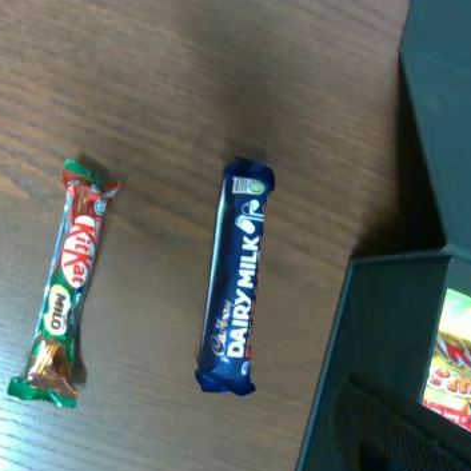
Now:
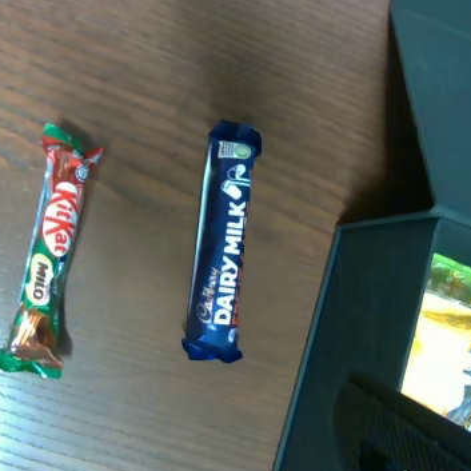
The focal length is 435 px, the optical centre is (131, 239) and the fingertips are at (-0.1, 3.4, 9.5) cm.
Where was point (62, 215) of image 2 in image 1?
[80, 247]
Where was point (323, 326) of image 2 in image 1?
[336, 360]
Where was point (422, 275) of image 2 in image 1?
[435, 312]
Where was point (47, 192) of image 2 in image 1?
[66, 225]
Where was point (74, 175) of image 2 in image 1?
[92, 209]
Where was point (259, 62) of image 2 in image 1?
[272, 100]
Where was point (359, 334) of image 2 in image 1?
[373, 369]
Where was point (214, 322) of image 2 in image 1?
[227, 354]
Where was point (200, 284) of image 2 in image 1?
[213, 317]
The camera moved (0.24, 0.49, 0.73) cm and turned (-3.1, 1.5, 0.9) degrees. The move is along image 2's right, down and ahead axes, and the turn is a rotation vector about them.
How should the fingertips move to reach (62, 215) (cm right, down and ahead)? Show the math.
Same point in image 1: (80, 247)
Lens distortion: small
Corrected for the turn = (80, 247) rotated by (3.1, -1.5, -0.9) degrees = (68, 224)
Shift in y = 224 - 215 = 9 px, too small to triangulate
Estimated depth ≈ 23.5 cm
Right of the camera = (x - centre x) * depth / focal length = (62 - 131) * 23.5 / 435 = -3.7 cm
Down from the camera = (y - centre y) * depth / focal length = (215 - 239) * 23.5 / 435 = -1.3 cm
From the fingertips = (right, down, depth) - fingertips = (-3.7, -1.3, 23.5) - (-0.1, 3.4, 9.5) = (-3.6, -4.7, 14.0) cm
Between the fingers? no
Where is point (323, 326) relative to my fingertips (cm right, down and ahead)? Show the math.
Same point in image 1: (336, 360)
Lens distortion: small
Corrected for the turn = (336, 360) rotated by (3.1, -1.5, -0.9) degrees = (321, 331)
Shift in y = 331 - 326 = 5 px, too small to triangulate
Estimated depth ≈ 27.7 cm
Right of the camera = (x - centre x) * depth / focal length = (323 - 131) * 27.7 / 435 = 12.2 cm
Down from the camera = (y - centre y) * depth / focal length = (326 - 239) * 27.7 / 435 = 5.5 cm
From the fingertips = (right, down, depth) - fingertips = (12.2, 5.5, 27.7) - (-0.1, 3.4, 9.5) = (12.3, 2.1, 18.2) cm
Between the fingers? no
